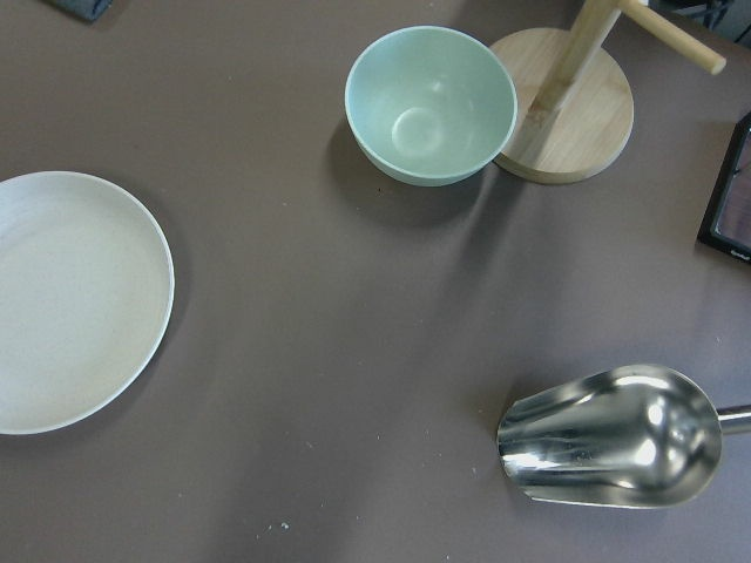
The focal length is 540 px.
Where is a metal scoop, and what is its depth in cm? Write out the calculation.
Position in the image: (627, 436)
Opposite edges: (498, 436), (721, 436)
Span in the image = 721 - 498 = 223 px
Physical span: about 15.1 cm
Distance from the camera = focal length * physical span / span in the image = 540 * 15.1 / 223 = 36.6 cm
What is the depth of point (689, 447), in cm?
38.2
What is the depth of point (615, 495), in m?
0.380
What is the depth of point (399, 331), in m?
0.430
